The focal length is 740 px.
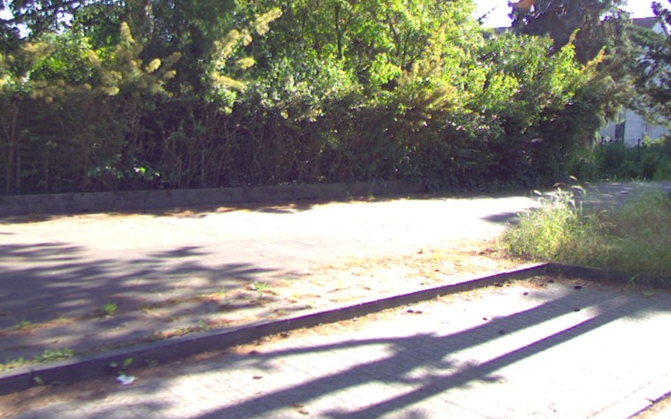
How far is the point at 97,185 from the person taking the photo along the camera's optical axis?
992 cm

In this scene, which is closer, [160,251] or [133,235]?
[160,251]

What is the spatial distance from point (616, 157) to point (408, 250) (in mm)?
18446

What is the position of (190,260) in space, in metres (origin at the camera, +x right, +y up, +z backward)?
(-1.34, -0.46, -6.79)

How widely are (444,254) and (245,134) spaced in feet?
15.0

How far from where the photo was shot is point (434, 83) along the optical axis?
1375 cm

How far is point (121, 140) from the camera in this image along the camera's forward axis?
11.4 m

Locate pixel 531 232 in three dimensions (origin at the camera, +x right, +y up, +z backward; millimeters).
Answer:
(2154, -236, -8862)

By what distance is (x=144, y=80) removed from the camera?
9948 millimetres

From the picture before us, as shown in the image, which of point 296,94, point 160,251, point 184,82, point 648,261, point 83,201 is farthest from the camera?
point 296,94

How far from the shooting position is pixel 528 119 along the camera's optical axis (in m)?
17.2

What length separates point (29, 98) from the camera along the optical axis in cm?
964

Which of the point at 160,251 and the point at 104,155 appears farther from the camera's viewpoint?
the point at 104,155

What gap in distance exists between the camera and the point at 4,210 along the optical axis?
8.57 metres

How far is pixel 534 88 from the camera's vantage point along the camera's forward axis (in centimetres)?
1854

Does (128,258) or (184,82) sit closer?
(128,258)

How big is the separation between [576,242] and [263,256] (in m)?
3.66

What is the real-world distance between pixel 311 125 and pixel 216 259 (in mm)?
6076

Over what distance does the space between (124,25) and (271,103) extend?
2.73 m

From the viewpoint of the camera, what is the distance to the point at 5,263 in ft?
19.5

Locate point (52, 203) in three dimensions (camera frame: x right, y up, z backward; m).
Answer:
(-3.61, 0.06, -9.13)

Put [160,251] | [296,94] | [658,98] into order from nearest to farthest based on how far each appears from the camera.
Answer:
[160,251] → [296,94] → [658,98]

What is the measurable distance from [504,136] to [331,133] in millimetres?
5060
